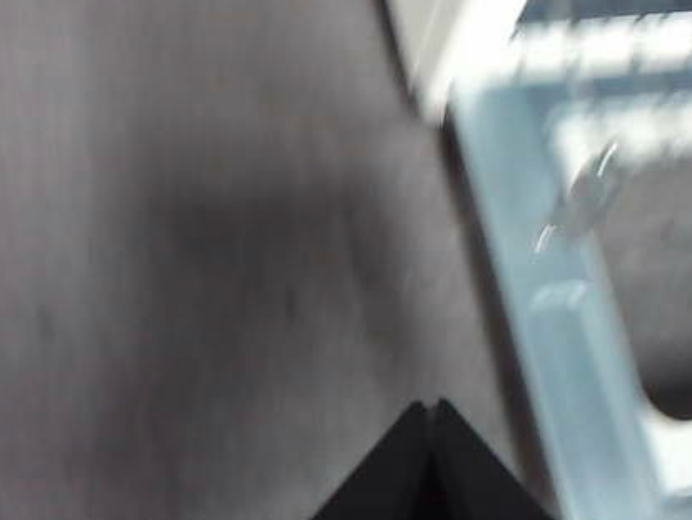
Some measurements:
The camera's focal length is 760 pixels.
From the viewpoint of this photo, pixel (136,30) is 0.289 meters away.
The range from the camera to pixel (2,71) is 0.278 meters.
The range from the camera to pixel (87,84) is 0.279 meters.
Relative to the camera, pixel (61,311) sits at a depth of 0.253 meters.
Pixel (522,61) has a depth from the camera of 0.244 meters.
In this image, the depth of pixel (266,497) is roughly 0.240 meters.
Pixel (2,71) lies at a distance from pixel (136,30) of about 0.047 meters.
